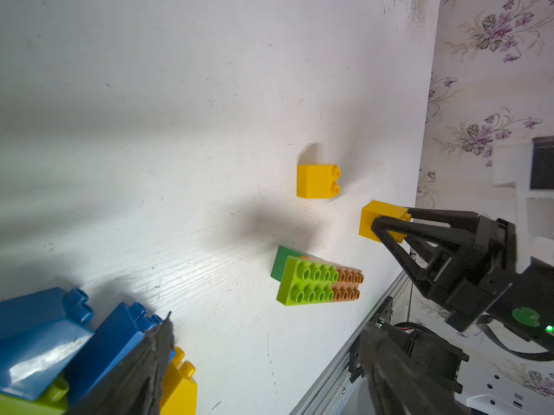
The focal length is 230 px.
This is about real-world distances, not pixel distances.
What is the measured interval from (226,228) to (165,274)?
2.14 inches

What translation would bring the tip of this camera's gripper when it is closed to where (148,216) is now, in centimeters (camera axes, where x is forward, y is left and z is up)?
(4.6, 7.6, 4.4)

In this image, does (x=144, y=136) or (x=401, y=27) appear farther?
(x=401, y=27)

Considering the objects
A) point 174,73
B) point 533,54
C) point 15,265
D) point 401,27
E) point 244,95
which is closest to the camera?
point 15,265

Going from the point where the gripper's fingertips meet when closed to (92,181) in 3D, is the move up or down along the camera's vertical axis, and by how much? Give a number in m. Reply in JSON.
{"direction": "up", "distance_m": 0.062}

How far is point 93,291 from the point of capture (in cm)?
12.6

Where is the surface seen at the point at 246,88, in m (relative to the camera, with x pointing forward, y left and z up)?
(0.180, 0.024, 0.087)

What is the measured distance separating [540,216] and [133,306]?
0.918ft

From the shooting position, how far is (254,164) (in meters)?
0.20

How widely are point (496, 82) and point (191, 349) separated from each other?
761 millimetres

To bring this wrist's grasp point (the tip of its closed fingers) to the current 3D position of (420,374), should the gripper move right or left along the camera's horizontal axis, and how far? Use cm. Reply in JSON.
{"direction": "right", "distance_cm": 4.6}

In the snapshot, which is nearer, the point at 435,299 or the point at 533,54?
the point at 435,299

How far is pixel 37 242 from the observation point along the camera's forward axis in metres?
0.11

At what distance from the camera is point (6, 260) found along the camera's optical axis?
0.10 m

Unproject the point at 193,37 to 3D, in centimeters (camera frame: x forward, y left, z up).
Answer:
(14.4, 5.3, 10.1)

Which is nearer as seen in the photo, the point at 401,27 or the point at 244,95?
the point at 244,95

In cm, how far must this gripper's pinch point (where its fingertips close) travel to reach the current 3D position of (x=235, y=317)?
12.8

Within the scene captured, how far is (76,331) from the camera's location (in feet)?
0.32

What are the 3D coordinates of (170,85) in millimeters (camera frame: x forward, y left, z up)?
(138, 65, 70)

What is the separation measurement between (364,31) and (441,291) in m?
0.29

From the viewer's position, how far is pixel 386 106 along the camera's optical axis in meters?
0.39

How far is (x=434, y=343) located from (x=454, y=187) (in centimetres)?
38.2

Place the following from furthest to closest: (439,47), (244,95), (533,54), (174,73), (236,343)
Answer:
(439,47)
(533,54)
(236,343)
(244,95)
(174,73)

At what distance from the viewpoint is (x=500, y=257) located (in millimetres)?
197

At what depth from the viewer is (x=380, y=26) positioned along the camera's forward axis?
1.072 ft

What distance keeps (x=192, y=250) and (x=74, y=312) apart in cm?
7.4

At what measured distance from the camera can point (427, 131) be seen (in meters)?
0.65
